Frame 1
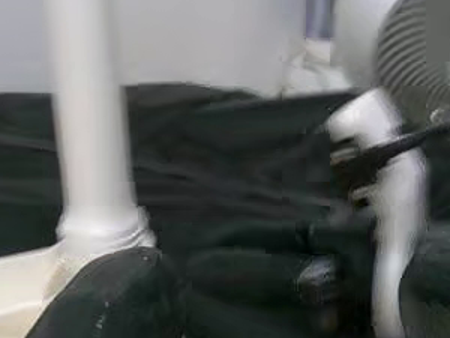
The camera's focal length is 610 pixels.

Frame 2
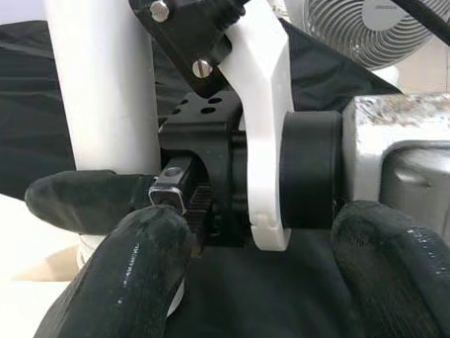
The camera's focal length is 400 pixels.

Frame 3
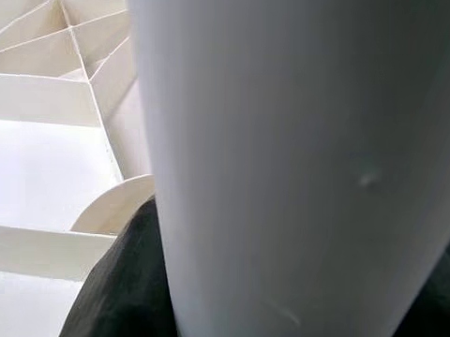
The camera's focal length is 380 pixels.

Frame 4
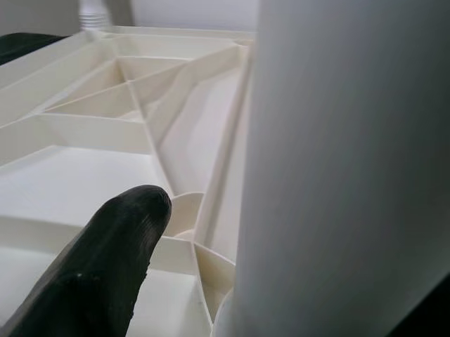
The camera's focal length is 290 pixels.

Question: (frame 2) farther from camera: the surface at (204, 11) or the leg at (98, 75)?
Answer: leg at (98, 75)

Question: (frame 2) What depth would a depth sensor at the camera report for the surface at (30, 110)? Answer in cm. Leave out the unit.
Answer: 39.3

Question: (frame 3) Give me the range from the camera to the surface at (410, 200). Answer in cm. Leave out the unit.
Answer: 5.2

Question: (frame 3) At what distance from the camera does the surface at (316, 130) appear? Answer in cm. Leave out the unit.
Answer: 4.7

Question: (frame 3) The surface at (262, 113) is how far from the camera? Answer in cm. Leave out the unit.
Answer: 4.8

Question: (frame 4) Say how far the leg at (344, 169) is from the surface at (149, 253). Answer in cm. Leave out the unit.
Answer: 5.5

